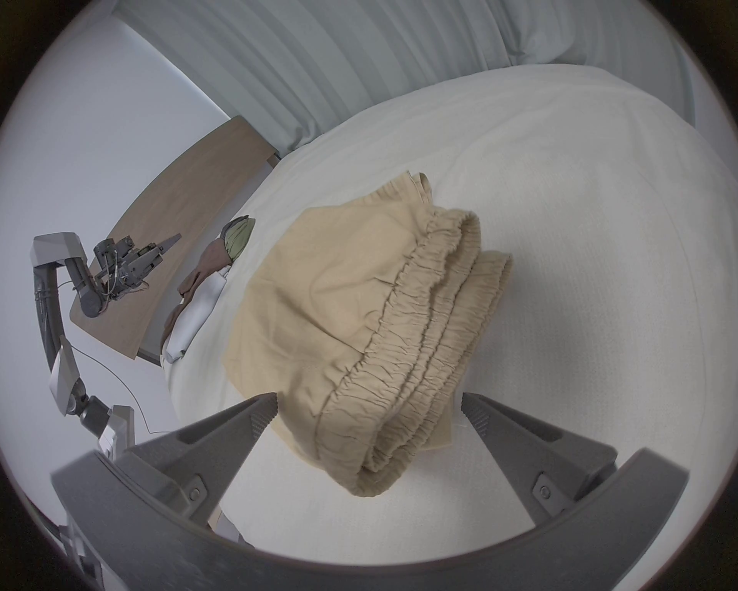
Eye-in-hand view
[request] Which of these two is further from the camera: the spot at (540, 343), the spot at (291, 168)?
[reply] spot at (291, 168)
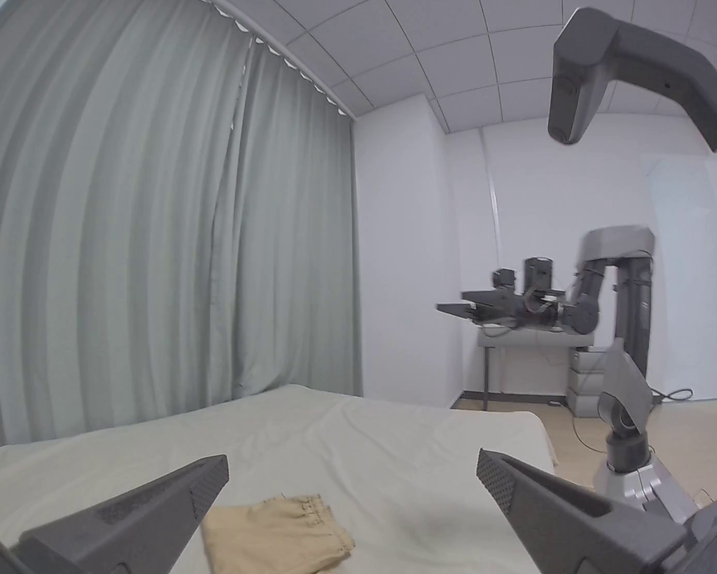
[request] Which of these two is further from the camera: the spot at (408, 564), the spot at (430, 381)?
[reply] spot at (430, 381)
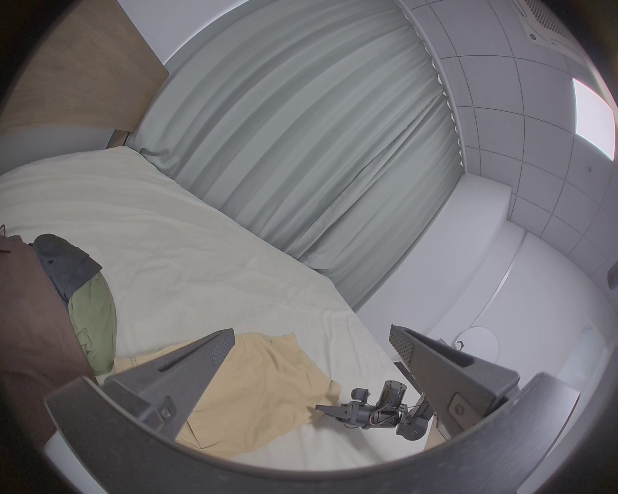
[request] Which of these two is further from the camera: the spot at (461, 285), the spot at (266, 272)?
[reply] spot at (461, 285)
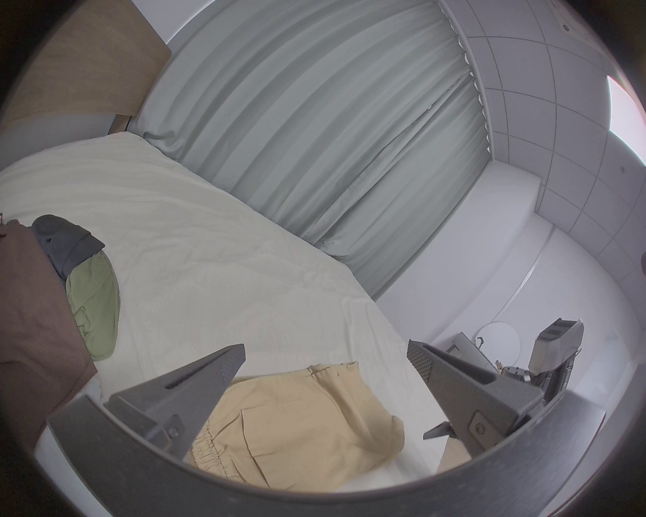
[request] Which of these two is further from the camera: the spot at (231, 283), the spot at (269, 353)?
[reply] spot at (231, 283)
